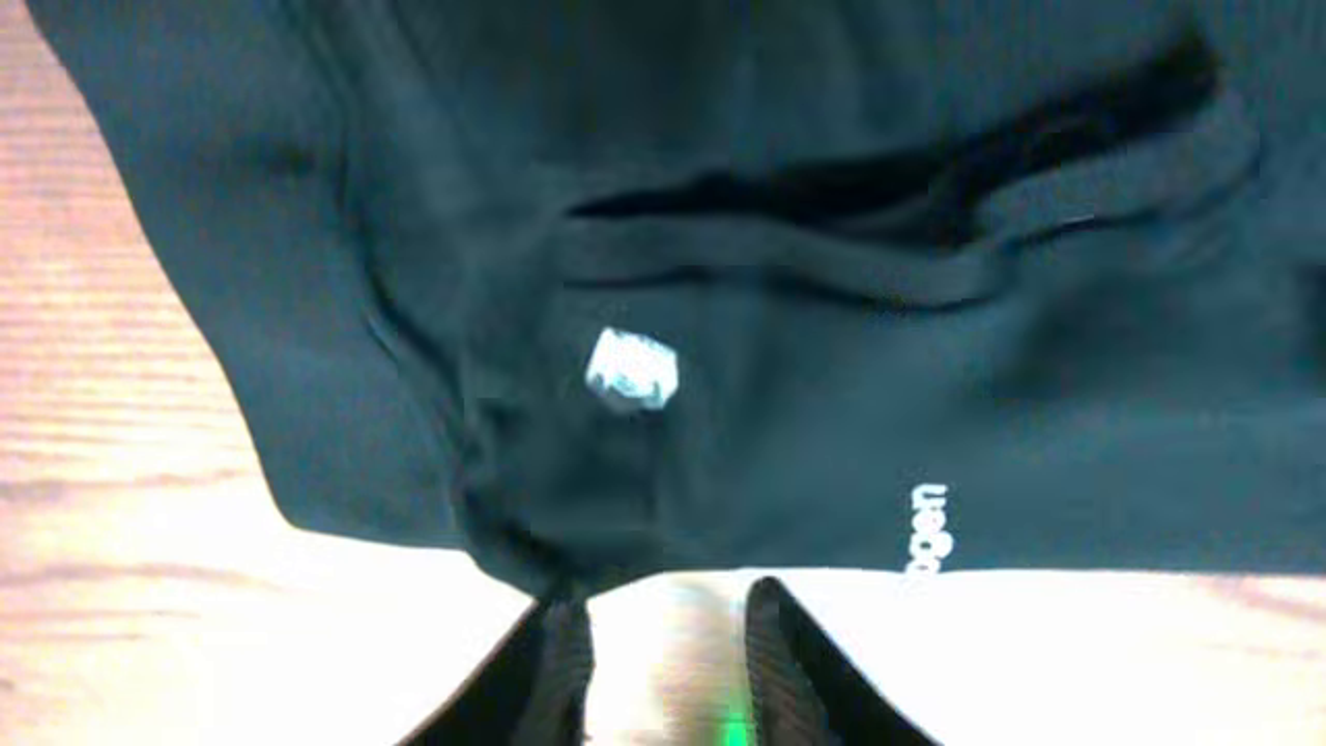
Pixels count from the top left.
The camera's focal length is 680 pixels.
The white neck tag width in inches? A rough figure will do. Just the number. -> 1
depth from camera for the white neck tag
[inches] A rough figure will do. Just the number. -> 8
